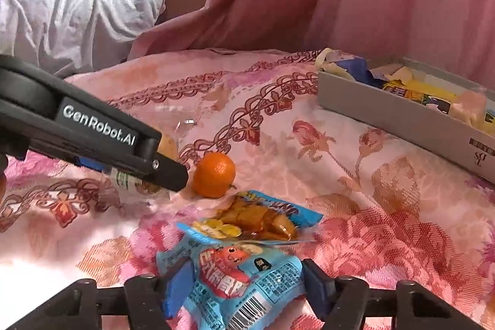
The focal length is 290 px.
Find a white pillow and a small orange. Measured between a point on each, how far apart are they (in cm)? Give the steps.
White pillow: pixel (72, 3), depth ≈ 39.6 cm
Small orange: pixel (214, 175), depth ≈ 21.4 cm
Gap across the image ≈ 50.2 cm
Depth gap = 39.6 − 21.4 = 18.2 cm
Distance = √(gap across the image² + depth gap²) = √(50.2² + 18.2²) = 53.4 cm
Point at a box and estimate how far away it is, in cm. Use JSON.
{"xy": [415, 121], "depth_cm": 19.8}
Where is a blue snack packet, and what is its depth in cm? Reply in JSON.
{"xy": [236, 285], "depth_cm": 12.6}
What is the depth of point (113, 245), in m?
0.171
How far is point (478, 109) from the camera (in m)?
0.193
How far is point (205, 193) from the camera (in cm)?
21.8
